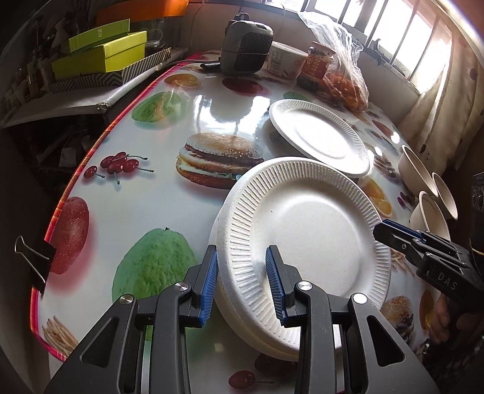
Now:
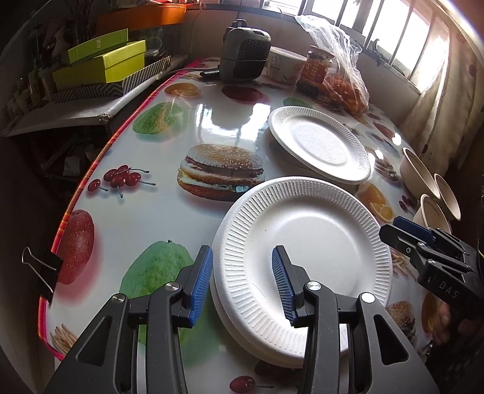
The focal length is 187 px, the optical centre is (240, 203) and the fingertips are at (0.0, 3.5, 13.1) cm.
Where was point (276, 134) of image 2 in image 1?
[277, 125]
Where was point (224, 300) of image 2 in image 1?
[230, 290]
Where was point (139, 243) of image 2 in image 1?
[135, 230]
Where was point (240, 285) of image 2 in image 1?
[246, 272]
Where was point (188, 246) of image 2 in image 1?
[186, 233]
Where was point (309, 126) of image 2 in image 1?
[309, 119]
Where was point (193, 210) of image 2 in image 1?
[192, 198]
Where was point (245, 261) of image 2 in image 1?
[252, 244]
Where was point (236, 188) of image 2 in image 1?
[236, 177]
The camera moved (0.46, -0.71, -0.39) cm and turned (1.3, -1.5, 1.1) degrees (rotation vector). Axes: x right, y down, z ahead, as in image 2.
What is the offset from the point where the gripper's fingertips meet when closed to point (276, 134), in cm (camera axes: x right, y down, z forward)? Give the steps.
Match in image 1: (277, 125)
Lens distortion: small
Corrected for the turn = (277, 125) rotated by (-1.3, 1.5, -1.1) degrees = (280, 129)
Shift in y = 129 - 134 = -5 px, too small to triangulate
Depth by eye ≈ 22.4 cm
Right of the camera ≈ 4.6 cm
Down from the camera ≈ -8.8 cm
From the fingertips = (right, down, depth) - fingertips = (4.6, -8.8, 22.4) - (0.0, 3.5, 13.1) = (4.6, -12.3, 9.3) cm
Between the fingers? no
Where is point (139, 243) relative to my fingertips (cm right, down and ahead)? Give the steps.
Match in image 1: (135, 230)
Lens distortion: too large to triangulate
Depth by eye ≈ 14.2 cm
Right of the camera ≈ -8.8 cm
Down from the camera ≈ 3.4 cm
From the fingertips = (right, down, depth) - fingertips = (-8.8, 3.4, 14.2) - (0.0, 3.5, 13.1) = (-8.8, -0.1, 1.1) cm
Between the fingers? no
